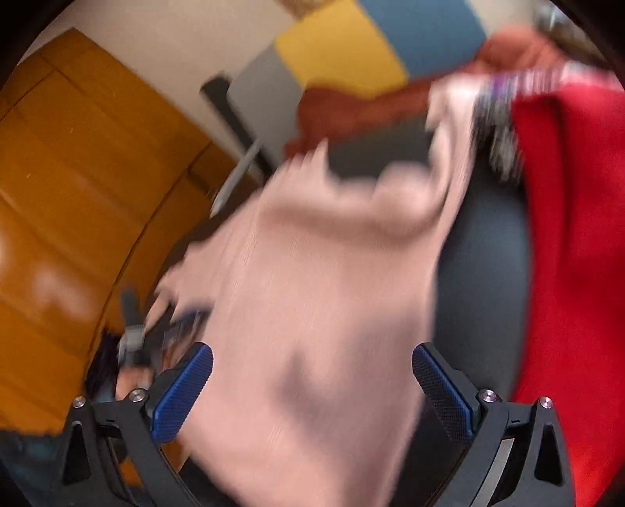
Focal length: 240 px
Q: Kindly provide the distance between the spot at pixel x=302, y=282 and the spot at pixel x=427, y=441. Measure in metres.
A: 0.204
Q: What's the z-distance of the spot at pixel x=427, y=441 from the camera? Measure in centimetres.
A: 11.4
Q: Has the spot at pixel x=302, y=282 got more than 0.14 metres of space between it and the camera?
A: Yes
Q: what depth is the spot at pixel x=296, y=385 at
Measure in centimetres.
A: 20.1
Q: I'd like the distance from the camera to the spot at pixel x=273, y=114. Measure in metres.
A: 0.885
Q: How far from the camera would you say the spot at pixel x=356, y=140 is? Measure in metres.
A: 0.390
